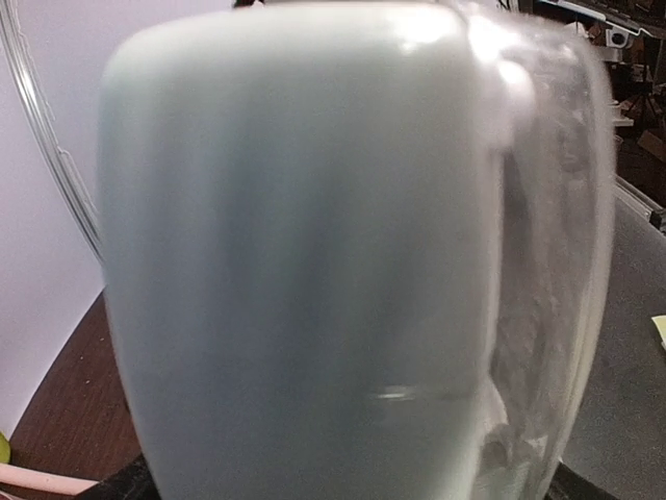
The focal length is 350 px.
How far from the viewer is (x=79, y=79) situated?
0.55 m

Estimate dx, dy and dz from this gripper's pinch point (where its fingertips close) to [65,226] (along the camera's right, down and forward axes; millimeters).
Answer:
(-679, -137, 576)

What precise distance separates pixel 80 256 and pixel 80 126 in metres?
0.32

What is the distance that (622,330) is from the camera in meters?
0.34

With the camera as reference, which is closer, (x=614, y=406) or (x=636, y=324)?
(x=614, y=406)

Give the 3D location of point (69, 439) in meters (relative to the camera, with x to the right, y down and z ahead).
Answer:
(-0.422, 0.275, 0.379)

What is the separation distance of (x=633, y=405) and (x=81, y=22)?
3.601 ft

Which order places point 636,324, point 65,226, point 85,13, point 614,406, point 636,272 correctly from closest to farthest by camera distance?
point 614,406 → point 636,324 → point 636,272 → point 85,13 → point 65,226

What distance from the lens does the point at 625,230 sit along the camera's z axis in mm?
485

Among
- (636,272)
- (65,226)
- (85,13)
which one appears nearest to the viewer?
(636,272)

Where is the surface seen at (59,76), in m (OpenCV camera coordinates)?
(-0.636, -0.415, 0.534)

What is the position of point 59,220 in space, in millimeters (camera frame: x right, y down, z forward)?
(-685, -98, 655)

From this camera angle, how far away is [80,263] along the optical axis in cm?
70.7

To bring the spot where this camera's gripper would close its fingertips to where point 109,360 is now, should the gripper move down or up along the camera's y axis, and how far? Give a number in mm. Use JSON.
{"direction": "down", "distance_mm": 125}

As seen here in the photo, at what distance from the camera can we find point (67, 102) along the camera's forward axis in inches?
22.50

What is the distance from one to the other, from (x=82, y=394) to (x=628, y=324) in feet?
2.73

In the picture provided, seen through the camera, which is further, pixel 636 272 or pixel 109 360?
pixel 109 360

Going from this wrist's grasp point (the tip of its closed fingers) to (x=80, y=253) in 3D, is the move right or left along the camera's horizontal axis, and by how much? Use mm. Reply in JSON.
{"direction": "left", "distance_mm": 659}

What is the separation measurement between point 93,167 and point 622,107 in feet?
5.24

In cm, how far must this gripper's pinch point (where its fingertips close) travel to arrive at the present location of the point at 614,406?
35.2

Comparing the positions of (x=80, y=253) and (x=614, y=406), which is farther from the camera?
(x=80, y=253)

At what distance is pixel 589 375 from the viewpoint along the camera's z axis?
313mm

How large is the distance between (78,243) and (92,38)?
1.613 feet

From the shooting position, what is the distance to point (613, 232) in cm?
48.9

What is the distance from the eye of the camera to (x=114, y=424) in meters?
0.40

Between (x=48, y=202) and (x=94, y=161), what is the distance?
15.3 centimetres

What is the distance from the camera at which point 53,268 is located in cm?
61.9
